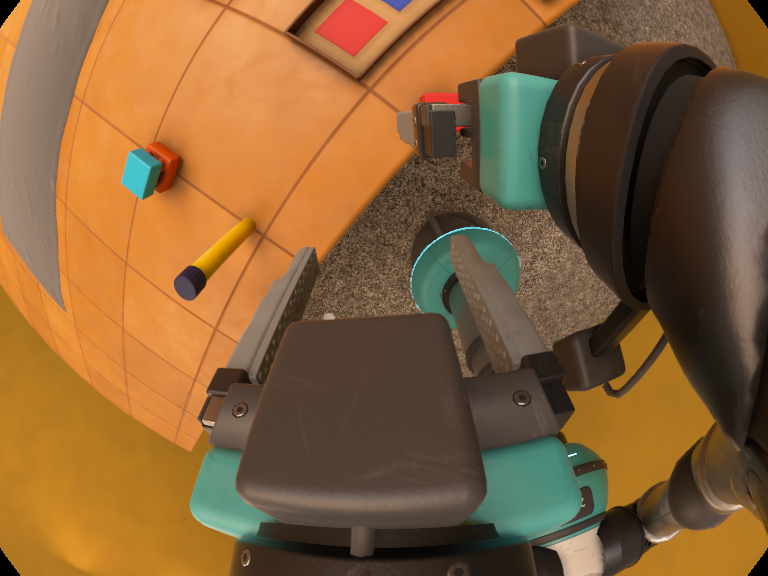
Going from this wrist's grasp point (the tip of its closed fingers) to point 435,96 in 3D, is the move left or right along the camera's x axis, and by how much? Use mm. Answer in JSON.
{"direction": "right", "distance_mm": 49}

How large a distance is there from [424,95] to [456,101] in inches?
1.22

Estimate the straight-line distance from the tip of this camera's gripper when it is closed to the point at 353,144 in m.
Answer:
0.178

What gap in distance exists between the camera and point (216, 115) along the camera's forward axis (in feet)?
0.808

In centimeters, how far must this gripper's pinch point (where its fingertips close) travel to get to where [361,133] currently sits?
18.1

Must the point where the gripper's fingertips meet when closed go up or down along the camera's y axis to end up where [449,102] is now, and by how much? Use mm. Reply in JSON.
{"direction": "up", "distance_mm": 153}

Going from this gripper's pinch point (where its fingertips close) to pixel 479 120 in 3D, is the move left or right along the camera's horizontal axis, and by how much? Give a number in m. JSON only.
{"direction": "right", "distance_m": 0.030}

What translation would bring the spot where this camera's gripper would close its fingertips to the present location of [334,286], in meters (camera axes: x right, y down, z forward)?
(-0.227, 0.014, 1.107)

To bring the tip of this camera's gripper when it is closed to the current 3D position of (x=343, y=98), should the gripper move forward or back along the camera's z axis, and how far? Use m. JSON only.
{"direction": "forward", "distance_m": 0.081}

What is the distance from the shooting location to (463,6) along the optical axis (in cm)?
18.2

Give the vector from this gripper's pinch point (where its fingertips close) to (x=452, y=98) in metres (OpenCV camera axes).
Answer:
(0.065, -0.157, 0.049)

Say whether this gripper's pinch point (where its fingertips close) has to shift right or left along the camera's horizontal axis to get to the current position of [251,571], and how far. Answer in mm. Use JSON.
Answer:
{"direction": "left", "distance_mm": 19}

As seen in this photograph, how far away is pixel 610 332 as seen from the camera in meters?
0.072

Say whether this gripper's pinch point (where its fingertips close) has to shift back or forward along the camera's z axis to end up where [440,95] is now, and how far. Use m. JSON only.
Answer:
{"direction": "forward", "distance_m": 0.048}

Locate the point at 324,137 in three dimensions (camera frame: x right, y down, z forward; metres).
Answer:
(-0.065, -0.166, 0.272)

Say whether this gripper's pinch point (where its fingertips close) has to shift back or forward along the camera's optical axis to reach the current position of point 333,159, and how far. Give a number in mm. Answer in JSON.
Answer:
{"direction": "forward", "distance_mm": 119}

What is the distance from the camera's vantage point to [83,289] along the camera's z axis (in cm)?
38.4

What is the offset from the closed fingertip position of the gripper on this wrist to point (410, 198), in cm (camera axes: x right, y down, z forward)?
(10.4, -32.8, 88.2)
